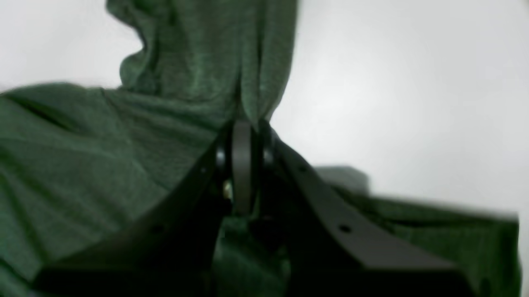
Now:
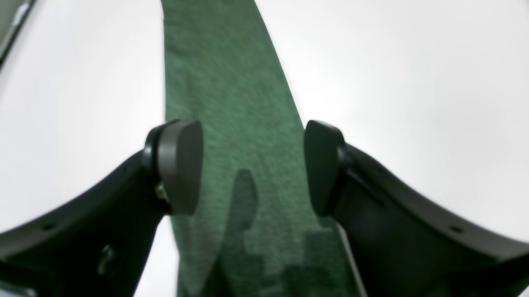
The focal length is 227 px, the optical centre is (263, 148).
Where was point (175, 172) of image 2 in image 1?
on the gripper
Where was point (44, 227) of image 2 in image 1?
on the gripper
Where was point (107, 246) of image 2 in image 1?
on the gripper
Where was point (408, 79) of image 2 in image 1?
out of view
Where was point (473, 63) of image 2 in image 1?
out of view
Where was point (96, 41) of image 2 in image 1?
out of view
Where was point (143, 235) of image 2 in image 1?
on the gripper
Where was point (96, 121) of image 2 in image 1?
out of view
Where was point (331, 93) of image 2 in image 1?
out of view
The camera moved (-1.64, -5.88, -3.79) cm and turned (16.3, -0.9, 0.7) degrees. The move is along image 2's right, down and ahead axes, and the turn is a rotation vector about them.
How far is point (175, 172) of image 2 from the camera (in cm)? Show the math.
Same point in image 1: it moves with the camera, so can't triangulate
Estimated depth ≈ 8.1 cm
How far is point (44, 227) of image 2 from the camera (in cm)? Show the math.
Same point in image 1: it moves with the camera, so can't triangulate
Estimated depth ≈ 5.2 cm
